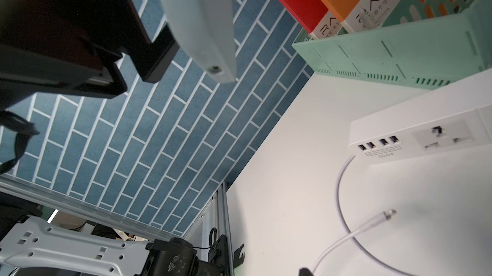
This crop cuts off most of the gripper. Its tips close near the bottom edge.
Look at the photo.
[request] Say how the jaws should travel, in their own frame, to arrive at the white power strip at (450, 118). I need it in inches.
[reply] Right by 6.3 in, then up by 2.1 in, then forward by 3.5 in
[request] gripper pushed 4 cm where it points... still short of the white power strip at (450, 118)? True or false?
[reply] True
